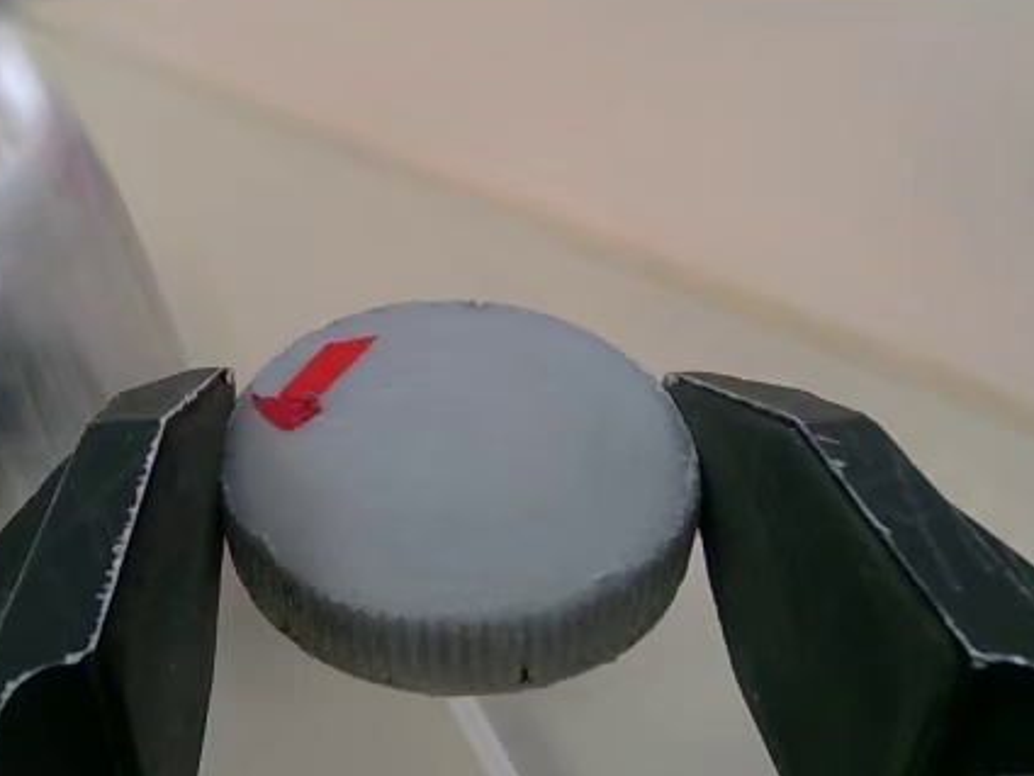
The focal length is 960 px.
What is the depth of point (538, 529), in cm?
8.4
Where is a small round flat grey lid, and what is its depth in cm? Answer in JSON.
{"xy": [461, 485], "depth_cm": 8.9}
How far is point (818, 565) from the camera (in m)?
0.07
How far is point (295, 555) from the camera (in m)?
0.08
